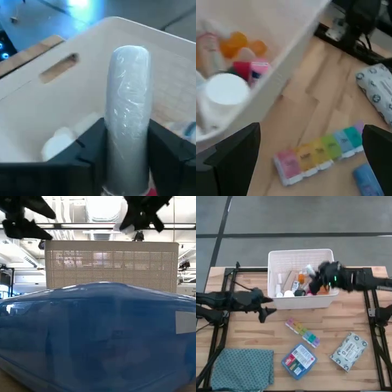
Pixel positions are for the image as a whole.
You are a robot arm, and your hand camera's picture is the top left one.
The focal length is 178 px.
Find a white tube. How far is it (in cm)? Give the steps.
Pixel: (127, 98)
Endpoints: (104, 120), (149, 121)
Size in the image = sqrt((149 - 104)**2 + (121 - 120)**2) = 45 px
True size ~ 2.3 cm
Distance from the camera = focal length * true size / size in the image = 178 * 2.3 / 45 = 9.1 cm
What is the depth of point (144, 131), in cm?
9.0
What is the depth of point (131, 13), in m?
2.54
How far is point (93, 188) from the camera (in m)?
0.06
